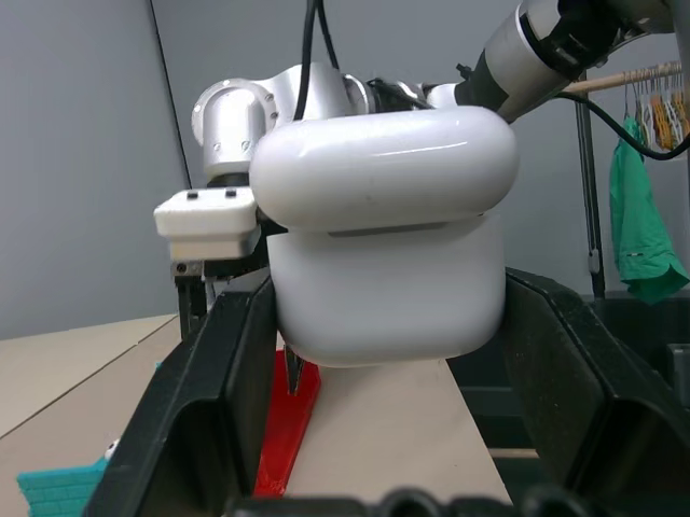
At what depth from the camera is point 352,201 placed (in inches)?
2.95

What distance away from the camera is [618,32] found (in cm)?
27.0

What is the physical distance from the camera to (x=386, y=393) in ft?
1.032

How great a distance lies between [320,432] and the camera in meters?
0.276

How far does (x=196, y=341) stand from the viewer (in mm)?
68

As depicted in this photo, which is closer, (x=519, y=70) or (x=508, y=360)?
(x=508, y=360)

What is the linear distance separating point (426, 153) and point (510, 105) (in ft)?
1.033

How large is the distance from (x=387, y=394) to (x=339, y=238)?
0.824ft

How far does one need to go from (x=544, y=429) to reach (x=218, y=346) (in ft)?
0.184

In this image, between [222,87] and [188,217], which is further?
[222,87]

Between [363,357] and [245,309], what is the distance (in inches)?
1.10

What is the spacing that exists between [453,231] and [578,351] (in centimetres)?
3.2

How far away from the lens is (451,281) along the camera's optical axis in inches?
3.38

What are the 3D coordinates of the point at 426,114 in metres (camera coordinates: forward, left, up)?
(0.073, -0.014, 0.026)

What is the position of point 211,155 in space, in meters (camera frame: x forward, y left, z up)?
(0.261, 0.083, 0.066)

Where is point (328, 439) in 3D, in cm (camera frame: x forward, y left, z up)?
(26.6, 1.1, -11.3)

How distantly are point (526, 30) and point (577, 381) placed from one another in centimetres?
30.9

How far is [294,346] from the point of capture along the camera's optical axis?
0.092m

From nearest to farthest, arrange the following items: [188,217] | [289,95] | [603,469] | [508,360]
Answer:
[603,469] < [508,360] < [188,217] < [289,95]

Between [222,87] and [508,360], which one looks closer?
[508,360]

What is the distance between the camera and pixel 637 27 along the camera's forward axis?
259 millimetres

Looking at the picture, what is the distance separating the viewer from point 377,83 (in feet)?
1.116

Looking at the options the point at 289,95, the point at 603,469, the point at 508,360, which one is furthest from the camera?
the point at 289,95
